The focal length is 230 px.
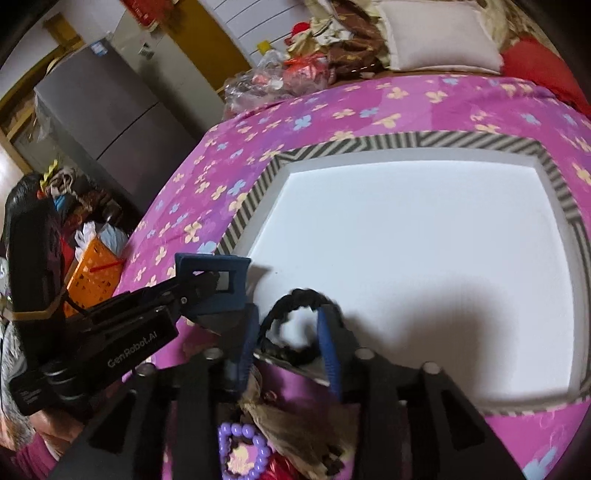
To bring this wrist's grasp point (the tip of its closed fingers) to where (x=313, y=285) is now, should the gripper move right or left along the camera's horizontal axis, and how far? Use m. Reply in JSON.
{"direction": "right", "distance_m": 0.022}

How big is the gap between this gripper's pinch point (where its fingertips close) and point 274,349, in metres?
0.05

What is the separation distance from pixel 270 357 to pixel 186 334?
134 millimetres

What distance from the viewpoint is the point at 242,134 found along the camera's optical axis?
1.790 feet

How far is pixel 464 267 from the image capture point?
0.12 metres

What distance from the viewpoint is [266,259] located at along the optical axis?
22.9 cm

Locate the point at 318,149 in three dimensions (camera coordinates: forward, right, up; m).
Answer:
(0.247, 0.039, 0.122)

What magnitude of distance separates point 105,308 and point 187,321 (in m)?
0.12

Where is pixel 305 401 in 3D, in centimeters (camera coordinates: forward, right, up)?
(13.4, 1.4, -10.4)

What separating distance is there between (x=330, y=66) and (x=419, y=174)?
0.68m

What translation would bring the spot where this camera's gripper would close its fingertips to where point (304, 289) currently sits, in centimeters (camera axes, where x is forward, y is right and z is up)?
(4.7, 1.4, 0.8)

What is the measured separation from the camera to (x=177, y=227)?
15.90 inches

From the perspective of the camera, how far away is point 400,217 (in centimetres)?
17.5

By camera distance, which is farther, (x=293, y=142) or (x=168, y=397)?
(x=293, y=142)

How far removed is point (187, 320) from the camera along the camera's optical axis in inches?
9.54

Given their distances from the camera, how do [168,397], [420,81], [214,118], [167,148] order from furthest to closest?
[214,118], [167,148], [420,81], [168,397]

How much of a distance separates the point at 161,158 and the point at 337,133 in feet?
3.81

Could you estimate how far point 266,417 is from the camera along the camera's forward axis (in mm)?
110

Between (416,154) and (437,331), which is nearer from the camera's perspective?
(437,331)

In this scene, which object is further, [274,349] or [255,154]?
[255,154]

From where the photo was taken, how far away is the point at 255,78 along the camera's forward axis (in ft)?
2.29

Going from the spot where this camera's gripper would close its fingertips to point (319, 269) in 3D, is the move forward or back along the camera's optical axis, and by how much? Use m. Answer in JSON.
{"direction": "forward", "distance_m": 0.061}

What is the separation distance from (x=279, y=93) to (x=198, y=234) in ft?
2.06

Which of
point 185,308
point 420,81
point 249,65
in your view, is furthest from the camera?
point 249,65

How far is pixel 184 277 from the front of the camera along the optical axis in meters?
0.17

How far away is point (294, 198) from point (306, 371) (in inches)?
7.43

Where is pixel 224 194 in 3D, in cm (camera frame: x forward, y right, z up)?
(38.0, -10.7, 10.4)
